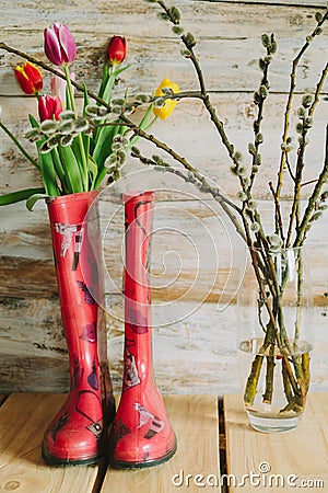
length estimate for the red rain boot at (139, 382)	0.37 m
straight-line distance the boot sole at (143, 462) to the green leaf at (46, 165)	0.42 m
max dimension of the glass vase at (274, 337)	0.25 m
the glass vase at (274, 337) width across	0.10 m
